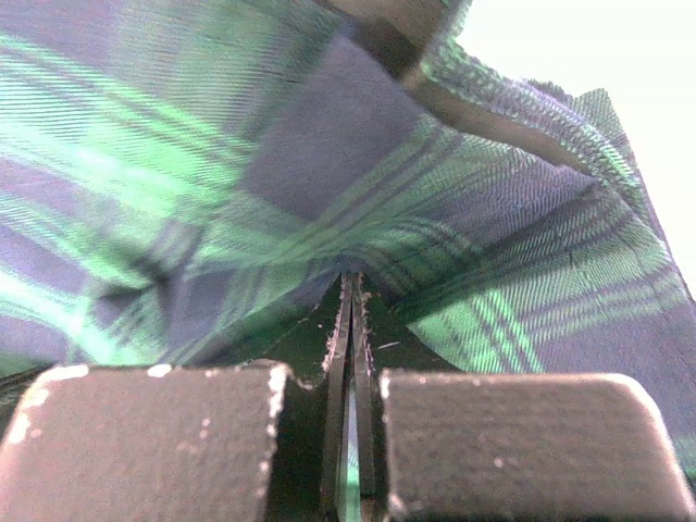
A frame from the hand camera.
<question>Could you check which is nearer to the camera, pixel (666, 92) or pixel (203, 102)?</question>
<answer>Pixel (203, 102) is in front.</answer>
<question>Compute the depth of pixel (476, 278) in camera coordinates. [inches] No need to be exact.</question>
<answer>Looks like 5 inches.</answer>
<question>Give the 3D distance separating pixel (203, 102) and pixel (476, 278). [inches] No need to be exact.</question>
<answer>4 inches</answer>
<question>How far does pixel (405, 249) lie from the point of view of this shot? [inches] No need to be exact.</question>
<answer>Pixel (405, 249) sits about 5 inches away.</answer>
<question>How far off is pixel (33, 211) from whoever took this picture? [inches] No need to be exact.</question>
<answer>The depth is 6 inches.</answer>
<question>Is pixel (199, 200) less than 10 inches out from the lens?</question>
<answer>yes</answer>
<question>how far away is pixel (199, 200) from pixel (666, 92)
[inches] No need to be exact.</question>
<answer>Somewhere around 7 inches.</answer>
